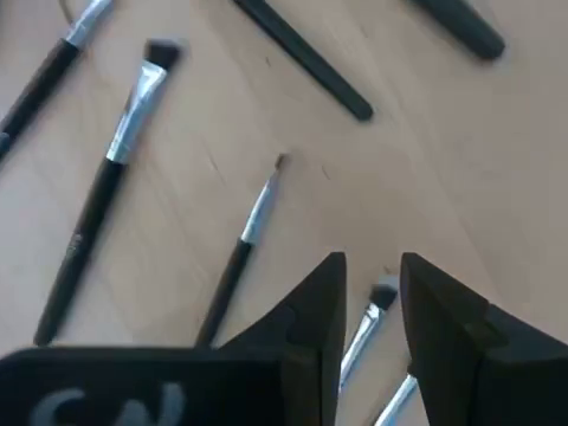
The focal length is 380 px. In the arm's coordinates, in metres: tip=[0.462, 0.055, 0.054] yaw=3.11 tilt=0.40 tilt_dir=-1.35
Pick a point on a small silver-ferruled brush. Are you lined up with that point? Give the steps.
Small silver-ferruled brush: pixel (375, 301)
Spot straight below the gripper: (378, 263)
Gap right in the picture: about -0.002 m
Gap up in the picture: about -0.015 m
Picture right, in the arm's axes = (cos(yaw), sin(yaw)) = (cos(3.11), sin(3.11)) = (-1.000, 0.032)
Picture up, in the arm's axes = (-sin(yaw), cos(yaw)) = (-0.032, -1.000)
Move = gap right * picture right + gap up * picture up = -0.002 * (-1.000, 0.032) + (-0.015) * (-0.032, -1.000) = (0.002, 0.015) m
New position = tip + move = (0.462, 0.055) + (0.002, 0.015) = (0.464, 0.070) m
Distance to move = sqrt(0.002^2 + 0.015^2) = 0.015 m
Lined up (within 0.02 m)? 0.015 < 0.02, so yes
